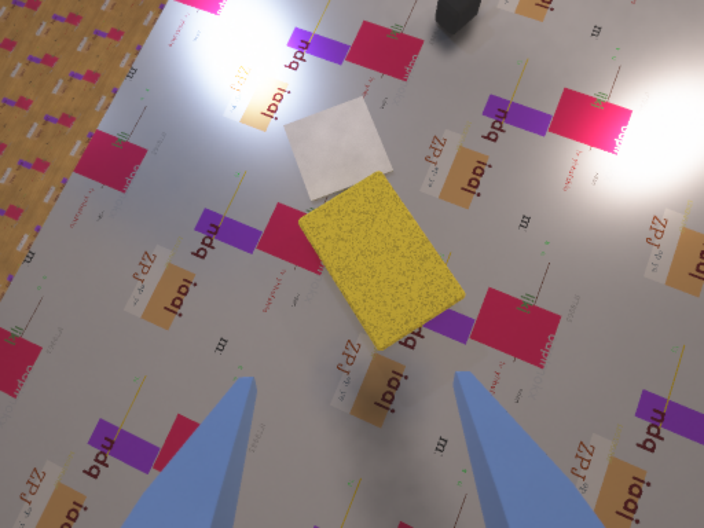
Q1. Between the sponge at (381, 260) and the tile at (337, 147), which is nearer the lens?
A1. The sponge

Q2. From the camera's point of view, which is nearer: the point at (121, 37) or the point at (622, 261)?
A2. The point at (622, 261)

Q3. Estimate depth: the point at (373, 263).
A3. Around 30.0 centimetres

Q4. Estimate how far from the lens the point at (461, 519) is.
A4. Around 30.2 centimetres

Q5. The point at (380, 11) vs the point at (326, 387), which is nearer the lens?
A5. The point at (326, 387)

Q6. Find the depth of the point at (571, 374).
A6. Around 31.5 centimetres

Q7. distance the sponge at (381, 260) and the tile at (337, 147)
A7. Around 11.4 centimetres

